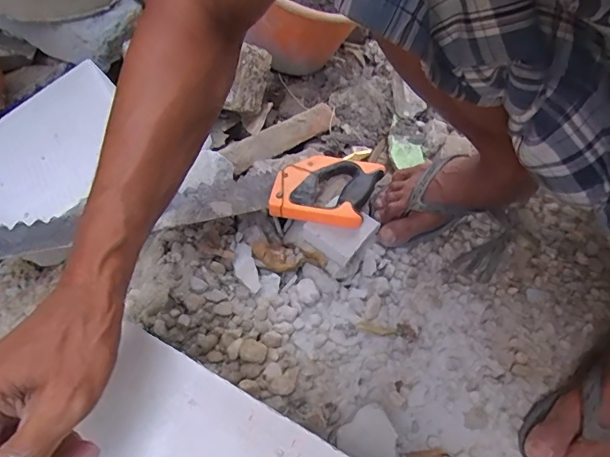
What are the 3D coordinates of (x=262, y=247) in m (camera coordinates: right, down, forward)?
(-0.055, 0.025, 0.590)

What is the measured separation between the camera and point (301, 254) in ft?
1.977

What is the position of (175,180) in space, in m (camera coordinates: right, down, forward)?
(-0.100, -0.037, 0.350)

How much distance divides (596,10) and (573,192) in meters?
0.295

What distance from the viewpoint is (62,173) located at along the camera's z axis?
1.839 ft

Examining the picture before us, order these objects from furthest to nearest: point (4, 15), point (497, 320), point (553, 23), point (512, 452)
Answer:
point (4, 15) → point (497, 320) → point (512, 452) → point (553, 23)

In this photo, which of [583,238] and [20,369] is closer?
[20,369]

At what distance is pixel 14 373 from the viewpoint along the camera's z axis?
0.251 meters

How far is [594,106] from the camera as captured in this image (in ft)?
1.181

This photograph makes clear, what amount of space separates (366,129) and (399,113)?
0.215 ft

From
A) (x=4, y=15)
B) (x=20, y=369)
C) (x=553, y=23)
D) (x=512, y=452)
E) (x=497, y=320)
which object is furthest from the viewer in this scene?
(x=4, y=15)

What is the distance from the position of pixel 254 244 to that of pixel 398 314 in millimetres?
204

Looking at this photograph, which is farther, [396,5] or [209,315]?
[209,315]

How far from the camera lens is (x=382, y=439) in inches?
16.43

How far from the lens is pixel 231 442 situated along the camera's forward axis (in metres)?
0.359

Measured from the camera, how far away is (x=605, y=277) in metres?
0.592

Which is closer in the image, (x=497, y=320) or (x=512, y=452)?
(x=512, y=452)

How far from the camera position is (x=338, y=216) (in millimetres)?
570

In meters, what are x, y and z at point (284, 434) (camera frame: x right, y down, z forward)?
(-0.016, 0.163, 0.357)

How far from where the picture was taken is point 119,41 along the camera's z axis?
27.03 inches

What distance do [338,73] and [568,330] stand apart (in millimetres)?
560

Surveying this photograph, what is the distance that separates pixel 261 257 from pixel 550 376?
1.209ft

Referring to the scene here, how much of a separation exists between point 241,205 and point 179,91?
0.244m
